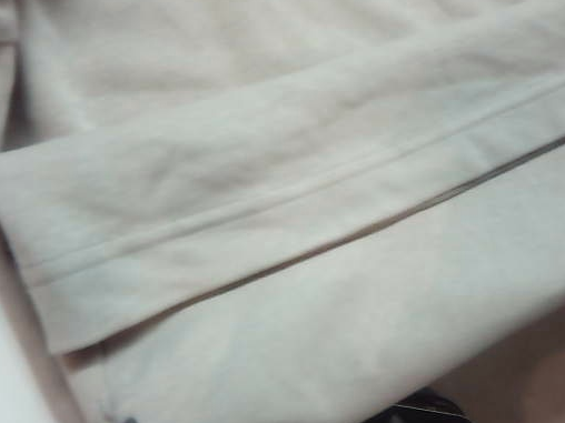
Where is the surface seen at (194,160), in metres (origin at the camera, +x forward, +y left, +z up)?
(0.174, 0.030, 0.017)

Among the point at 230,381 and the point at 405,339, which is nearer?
the point at 230,381

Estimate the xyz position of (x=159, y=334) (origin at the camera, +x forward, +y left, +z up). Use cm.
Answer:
(15.8, 3.8, -3.9)

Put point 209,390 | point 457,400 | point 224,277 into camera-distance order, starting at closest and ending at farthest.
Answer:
point 209,390, point 224,277, point 457,400

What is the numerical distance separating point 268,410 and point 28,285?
0.246ft

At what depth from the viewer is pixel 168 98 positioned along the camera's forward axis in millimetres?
181

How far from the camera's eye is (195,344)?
157 millimetres

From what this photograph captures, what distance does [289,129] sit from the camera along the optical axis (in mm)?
185

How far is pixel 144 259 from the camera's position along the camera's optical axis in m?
0.157

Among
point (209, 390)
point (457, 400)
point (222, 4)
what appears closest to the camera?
point (209, 390)

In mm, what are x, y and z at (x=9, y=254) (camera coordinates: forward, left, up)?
(162, 84, -14)

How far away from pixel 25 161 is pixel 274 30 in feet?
0.322

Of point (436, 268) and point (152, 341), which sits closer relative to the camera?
point (152, 341)

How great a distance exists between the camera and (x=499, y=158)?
0.199 m

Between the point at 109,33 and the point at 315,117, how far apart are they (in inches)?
3.02

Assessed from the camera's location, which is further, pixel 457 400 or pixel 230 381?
pixel 457 400

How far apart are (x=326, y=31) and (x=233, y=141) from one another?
0.059m

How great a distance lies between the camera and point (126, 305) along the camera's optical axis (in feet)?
0.490

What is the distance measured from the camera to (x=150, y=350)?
15.5 centimetres

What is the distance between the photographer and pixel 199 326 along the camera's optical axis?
6.38 inches

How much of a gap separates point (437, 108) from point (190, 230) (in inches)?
4.22

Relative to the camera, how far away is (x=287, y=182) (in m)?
0.181

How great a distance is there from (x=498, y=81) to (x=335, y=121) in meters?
0.074
